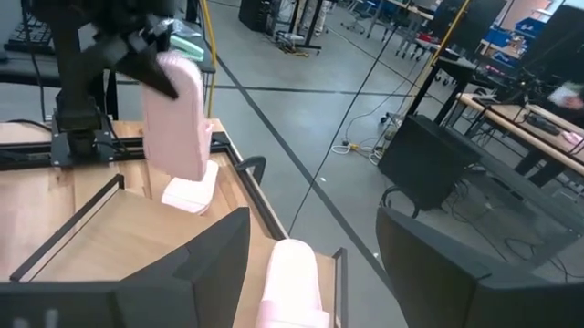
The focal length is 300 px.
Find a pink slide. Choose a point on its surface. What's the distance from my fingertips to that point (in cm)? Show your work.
Where the fingertips would meet: at (318, 216), depth ≈ 10.9 cm
Pink slide: at (177, 126), depth ≈ 42.3 cm
Ahead = object depth - fingertip depth = 42.3 - 10.9 = 31.4 cm
Right of the fingertips ≈ -17.1 cm
Down from the fingertips ≈ -7.6 cm
Total distance = √(ahead² + right² + down²) = √(31.4² + (-17.1)² + (-7.6)²) = 36.6 cm
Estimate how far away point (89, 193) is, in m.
0.66
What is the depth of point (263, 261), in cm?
48.6
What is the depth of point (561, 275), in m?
2.22
